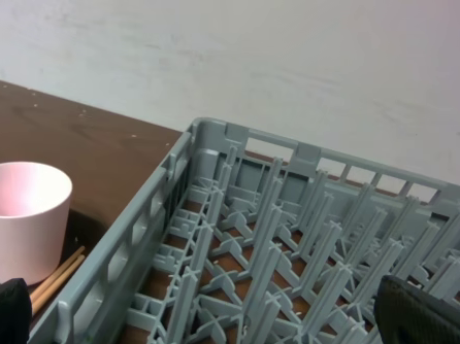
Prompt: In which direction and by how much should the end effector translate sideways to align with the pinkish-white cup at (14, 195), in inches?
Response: left: 6.5

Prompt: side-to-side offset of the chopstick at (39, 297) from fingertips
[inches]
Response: left: 5.3

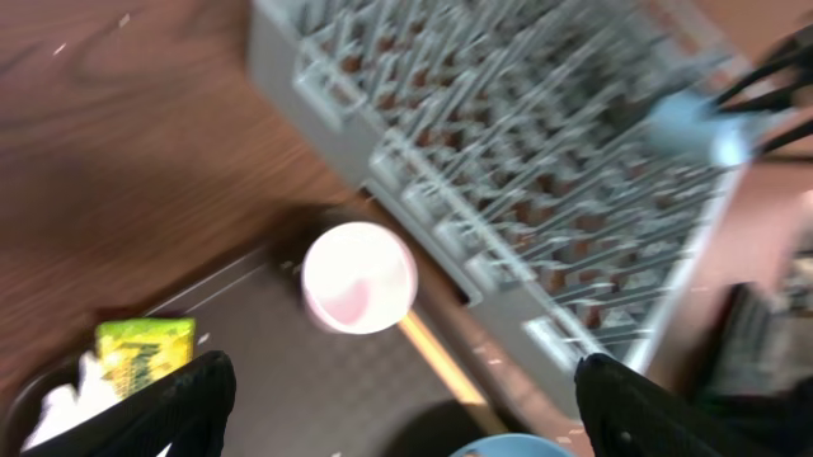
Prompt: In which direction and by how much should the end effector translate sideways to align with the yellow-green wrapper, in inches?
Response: left: 7.3

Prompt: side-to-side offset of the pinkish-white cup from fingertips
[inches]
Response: left: 1.4

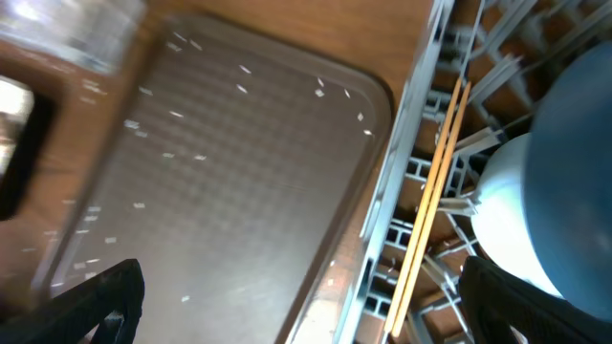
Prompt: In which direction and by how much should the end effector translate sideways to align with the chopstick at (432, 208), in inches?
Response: right: 4.5

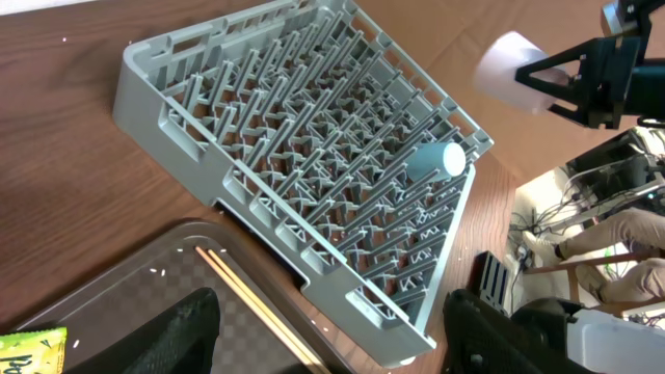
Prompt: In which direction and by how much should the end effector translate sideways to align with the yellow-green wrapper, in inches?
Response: left: 9.3

